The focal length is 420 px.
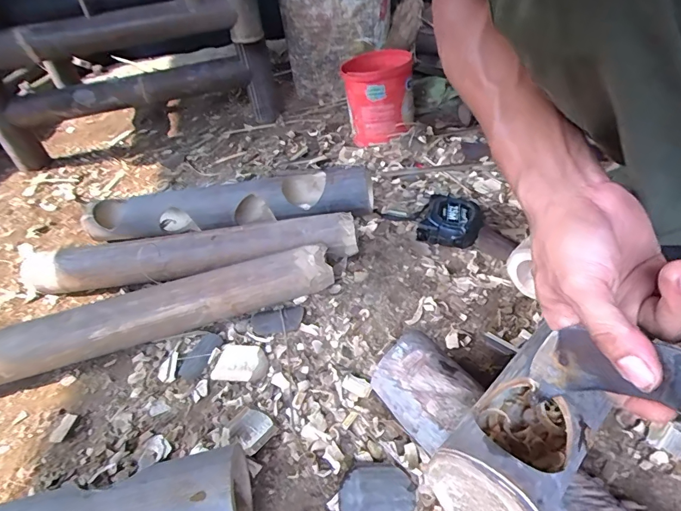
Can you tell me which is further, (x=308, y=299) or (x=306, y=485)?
(x=308, y=299)

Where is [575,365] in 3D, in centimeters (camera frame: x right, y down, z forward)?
(14.7, 6.9, 26.0)

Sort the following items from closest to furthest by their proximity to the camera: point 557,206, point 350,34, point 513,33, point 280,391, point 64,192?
1. point 513,33
2. point 557,206
3. point 280,391
4. point 64,192
5. point 350,34

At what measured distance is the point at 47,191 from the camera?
0.859 metres

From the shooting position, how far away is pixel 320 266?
50.4cm

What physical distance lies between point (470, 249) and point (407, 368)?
10.23 inches

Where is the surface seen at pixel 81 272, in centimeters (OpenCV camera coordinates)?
(-35.8, 2.4, 57.6)

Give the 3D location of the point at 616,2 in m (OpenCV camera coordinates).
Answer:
(0.103, -0.095, 0.156)

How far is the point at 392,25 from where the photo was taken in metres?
1.031

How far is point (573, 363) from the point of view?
26.2 centimetres

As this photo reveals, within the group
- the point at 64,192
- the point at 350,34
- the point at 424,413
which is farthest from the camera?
the point at 350,34

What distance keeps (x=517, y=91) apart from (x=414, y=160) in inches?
19.47

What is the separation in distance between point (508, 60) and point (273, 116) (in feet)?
2.720

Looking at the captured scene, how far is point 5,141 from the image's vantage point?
2.973 feet

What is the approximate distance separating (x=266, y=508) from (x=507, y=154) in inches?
13.25

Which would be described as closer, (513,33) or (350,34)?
(513,33)

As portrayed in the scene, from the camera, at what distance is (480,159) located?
75.3cm

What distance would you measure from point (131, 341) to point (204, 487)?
0.800 feet

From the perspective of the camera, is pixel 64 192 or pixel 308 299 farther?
pixel 64 192

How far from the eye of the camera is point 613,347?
0.737ft

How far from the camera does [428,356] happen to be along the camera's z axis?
382mm

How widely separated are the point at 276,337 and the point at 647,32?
41.8 centimetres

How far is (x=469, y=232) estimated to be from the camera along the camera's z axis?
56.6 centimetres
